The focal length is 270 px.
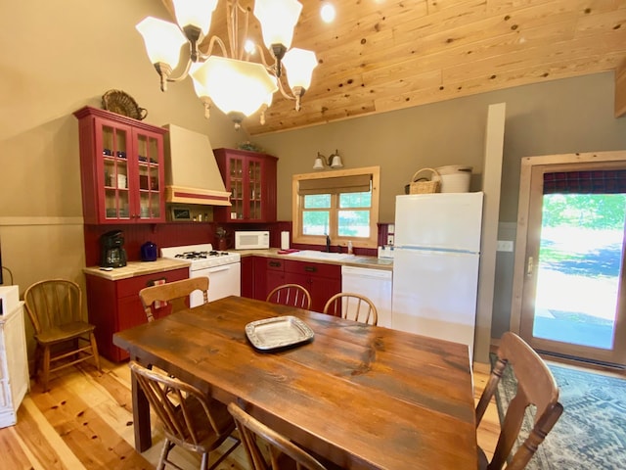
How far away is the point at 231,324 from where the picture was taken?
1615 mm

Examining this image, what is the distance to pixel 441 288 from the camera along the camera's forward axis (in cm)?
249

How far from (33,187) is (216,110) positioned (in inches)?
89.8

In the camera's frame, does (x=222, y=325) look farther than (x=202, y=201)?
No

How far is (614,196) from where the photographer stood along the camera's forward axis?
2.45 m

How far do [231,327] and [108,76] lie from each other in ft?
9.57

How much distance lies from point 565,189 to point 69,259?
473 cm

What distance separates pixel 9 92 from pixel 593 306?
545 cm

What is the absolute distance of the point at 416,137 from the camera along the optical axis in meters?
3.19

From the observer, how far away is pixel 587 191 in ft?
8.18

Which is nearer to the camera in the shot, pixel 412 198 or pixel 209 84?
pixel 209 84

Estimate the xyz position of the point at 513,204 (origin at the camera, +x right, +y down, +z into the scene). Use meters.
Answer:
(2.02, -0.31, 2.74)

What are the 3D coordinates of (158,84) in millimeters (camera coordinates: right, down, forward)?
(-1795, -1750, 3164)

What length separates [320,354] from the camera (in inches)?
50.7

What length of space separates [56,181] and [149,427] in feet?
7.54

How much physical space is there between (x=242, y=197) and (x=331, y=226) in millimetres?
1354

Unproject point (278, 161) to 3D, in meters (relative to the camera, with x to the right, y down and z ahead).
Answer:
(-0.54, -1.15, 4.22)

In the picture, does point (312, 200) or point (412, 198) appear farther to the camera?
point (312, 200)

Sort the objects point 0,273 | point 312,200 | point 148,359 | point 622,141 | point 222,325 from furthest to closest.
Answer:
point 312,200, point 622,141, point 0,273, point 222,325, point 148,359

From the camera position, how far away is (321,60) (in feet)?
9.80

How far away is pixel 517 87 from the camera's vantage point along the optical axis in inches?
105

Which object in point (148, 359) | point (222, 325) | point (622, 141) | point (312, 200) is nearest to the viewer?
point (148, 359)

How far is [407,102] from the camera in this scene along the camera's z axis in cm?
316
